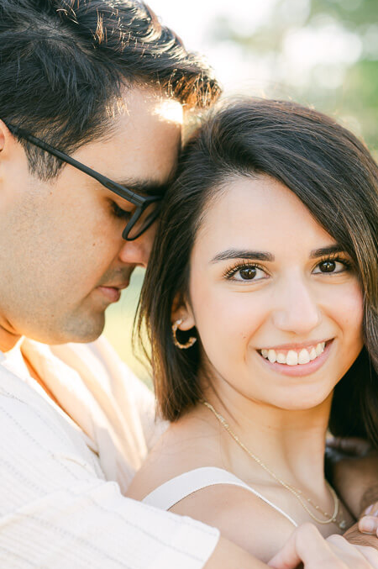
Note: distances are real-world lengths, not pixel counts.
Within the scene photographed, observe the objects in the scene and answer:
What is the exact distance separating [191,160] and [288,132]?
34cm

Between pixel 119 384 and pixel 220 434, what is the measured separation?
0.73 m

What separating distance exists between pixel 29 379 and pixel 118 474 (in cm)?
42

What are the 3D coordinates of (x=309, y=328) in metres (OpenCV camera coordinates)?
(0.34, 0.12, 2.30)

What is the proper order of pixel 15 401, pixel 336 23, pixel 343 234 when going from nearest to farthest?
pixel 15 401
pixel 343 234
pixel 336 23

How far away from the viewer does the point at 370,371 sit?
2.83 m

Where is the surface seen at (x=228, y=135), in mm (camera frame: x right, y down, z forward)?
(119, -452, 2527)

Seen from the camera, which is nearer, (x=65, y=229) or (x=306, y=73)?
(x=65, y=229)

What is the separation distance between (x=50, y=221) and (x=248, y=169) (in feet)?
2.02

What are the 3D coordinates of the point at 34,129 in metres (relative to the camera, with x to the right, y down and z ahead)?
(-0.46, -0.46, 2.48)

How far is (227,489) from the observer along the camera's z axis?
2.16 metres

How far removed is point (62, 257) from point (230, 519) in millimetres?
990

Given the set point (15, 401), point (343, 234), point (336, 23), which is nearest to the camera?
point (15, 401)

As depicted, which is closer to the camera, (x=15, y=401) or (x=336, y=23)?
(x=15, y=401)

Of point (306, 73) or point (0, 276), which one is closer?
point (0, 276)

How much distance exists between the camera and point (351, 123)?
277cm

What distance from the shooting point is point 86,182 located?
251 cm

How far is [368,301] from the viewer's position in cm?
249

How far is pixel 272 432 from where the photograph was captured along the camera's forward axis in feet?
8.62

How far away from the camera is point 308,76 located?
3745 cm

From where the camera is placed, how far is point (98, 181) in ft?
8.22

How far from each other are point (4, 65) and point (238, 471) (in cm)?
141

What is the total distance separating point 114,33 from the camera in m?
2.60
